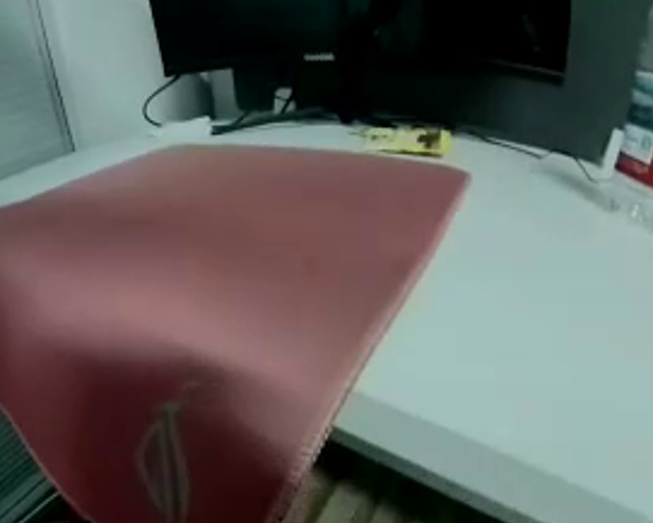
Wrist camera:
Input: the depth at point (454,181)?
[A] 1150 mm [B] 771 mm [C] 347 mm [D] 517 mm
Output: [C] 347 mm
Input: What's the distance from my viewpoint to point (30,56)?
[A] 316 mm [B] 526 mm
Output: [B] 526 mm
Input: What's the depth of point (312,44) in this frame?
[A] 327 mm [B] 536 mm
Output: [B] 536 mm
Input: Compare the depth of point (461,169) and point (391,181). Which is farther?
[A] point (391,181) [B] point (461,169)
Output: [B] point (461,169)
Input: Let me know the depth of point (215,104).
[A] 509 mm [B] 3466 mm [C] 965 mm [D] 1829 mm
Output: [C] 965 mm
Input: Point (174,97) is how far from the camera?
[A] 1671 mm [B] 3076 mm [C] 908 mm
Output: [C] 908 mm
